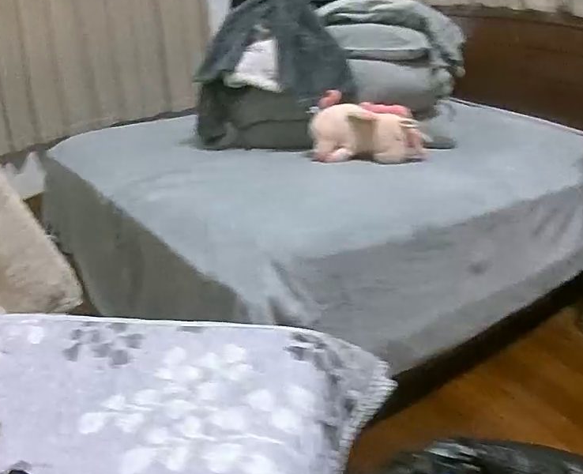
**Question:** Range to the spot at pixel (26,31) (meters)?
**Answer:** 2.04 metres

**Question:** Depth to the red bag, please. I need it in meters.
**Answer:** Not in the image

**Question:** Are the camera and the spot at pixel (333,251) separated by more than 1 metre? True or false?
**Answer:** False

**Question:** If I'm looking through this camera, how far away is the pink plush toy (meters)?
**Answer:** 1.22 metres

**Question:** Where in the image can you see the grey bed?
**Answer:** (314,221)

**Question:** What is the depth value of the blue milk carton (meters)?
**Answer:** Not in the image

